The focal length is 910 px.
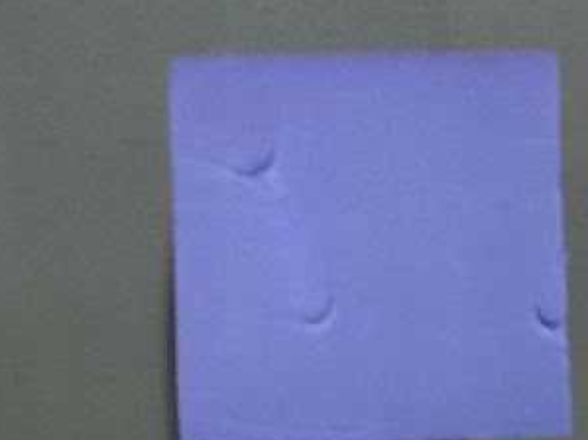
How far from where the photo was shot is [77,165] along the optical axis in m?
0.189

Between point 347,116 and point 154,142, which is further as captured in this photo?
point 154,142

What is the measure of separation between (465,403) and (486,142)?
0.128ft

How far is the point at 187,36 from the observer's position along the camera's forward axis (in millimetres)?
192

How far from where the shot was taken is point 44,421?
7.34 inches

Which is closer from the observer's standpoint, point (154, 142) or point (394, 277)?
point (394, 277)

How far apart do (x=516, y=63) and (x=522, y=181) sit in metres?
0.018

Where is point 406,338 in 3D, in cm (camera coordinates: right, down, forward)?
(1.7, 1.8, 13.3)

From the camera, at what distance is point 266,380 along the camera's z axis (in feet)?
0.432

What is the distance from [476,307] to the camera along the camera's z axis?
0.134 m

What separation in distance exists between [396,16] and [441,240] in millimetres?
76

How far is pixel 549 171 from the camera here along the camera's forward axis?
0.137 meters

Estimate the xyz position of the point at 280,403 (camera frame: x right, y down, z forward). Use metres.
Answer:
(-0.002, 0.027, 0.132)

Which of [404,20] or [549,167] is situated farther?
[404,20]

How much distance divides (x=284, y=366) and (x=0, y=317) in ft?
0.265

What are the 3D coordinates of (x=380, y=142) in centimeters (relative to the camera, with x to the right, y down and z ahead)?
(1.3, -1.1, 13.5)

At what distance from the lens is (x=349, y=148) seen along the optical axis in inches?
5.31

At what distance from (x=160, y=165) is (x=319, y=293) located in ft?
0.227

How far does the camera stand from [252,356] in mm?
132

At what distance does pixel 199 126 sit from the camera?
0.133 m

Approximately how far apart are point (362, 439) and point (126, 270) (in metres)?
0.076
